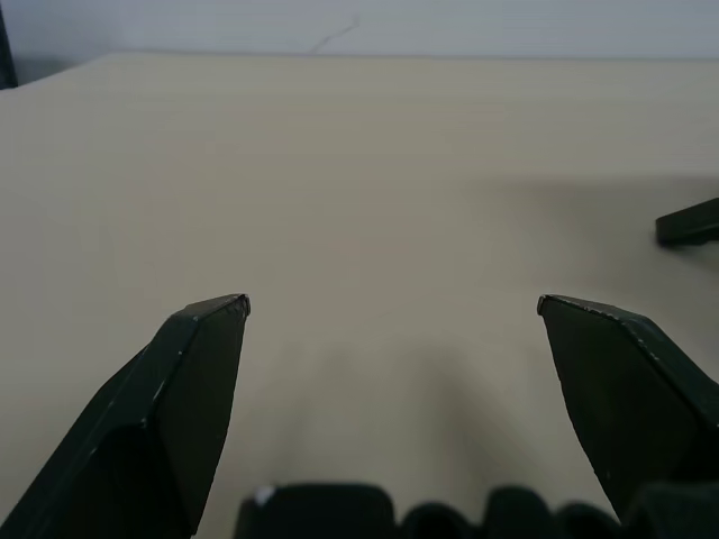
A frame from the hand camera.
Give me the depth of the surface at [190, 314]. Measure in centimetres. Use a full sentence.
The surface at [190, 314] is at a depth of 7.7 cm.

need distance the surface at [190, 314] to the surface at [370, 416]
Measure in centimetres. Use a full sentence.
The real-world distance between the surface at [190, 314] and the surface at [370, 416] is approximately 6.1 cm.

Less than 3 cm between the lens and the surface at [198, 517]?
Nope

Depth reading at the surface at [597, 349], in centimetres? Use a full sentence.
The surface at [597, 349] appears at a camera distance of 8.0 cm.

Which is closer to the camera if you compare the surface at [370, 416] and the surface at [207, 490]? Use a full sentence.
Of the surface at [370, 416] and the surface at [207, 490], the shallower in depth is the surface at [207, 490].

